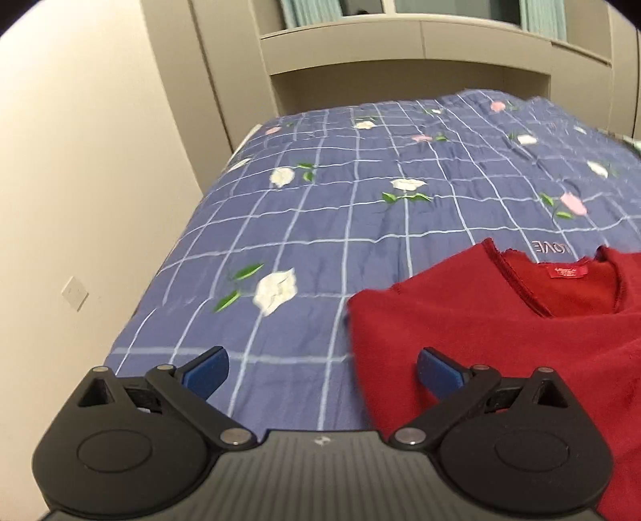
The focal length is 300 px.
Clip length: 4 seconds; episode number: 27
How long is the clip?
4 seconds
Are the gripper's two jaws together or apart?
Spread apart
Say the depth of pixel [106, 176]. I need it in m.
0.873 m
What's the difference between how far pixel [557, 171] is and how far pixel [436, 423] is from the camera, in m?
0.299 m
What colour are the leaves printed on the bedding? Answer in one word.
Green
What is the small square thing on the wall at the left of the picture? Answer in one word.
Switch
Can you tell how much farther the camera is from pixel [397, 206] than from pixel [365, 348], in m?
0.153 m
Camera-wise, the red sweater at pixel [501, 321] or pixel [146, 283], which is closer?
the red sweater at pixel [501, 321]
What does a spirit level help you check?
Whether a surface is level
